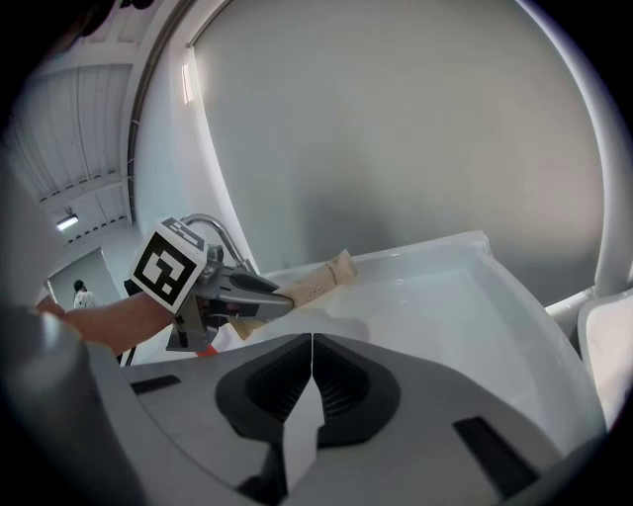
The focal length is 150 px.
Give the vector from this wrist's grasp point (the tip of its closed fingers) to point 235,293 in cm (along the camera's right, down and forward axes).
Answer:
(-8.4, -1.0, 4.9)

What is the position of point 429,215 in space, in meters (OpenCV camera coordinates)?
(0.285, -0.100, 0.318)

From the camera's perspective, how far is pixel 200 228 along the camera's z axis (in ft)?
1.64

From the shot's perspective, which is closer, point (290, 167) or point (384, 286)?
point (384, 286)

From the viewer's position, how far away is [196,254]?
0.11 meters

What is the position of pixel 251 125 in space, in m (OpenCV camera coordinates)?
(-0.230, -0.463, 0.406)

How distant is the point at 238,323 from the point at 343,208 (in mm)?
369

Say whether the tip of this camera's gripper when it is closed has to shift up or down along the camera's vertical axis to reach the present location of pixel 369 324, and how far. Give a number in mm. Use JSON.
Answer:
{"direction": "down", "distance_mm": 48}

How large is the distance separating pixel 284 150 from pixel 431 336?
0.55 meters

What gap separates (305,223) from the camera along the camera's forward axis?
47.8 centimetres

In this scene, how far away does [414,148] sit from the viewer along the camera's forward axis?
27.4 cm

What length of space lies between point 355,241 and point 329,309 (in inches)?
9.43

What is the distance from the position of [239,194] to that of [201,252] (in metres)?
0.53

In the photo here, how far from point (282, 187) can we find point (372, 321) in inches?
17.92

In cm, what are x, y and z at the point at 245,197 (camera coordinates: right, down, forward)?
(-28.0, -23.2, 54.0)

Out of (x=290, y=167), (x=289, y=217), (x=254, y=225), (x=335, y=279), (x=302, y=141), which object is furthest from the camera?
(x=254, y=225)

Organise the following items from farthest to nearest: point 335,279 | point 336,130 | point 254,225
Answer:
1. point 254,225
2. point 336,130
3. point 335,279

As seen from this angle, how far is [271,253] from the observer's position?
0.59 m

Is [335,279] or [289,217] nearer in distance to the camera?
[335,279]

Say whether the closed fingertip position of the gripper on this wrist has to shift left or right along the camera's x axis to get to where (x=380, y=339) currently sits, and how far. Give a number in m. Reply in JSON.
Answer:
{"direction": "right", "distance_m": 0.090}

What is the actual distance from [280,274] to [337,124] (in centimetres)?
43.7

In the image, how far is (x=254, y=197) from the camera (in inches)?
20.51

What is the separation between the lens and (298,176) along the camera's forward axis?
423mm

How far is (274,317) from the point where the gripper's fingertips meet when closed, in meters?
0.09

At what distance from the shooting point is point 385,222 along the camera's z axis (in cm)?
37.4

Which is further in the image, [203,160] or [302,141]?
[203,160]

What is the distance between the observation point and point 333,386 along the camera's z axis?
70 mm
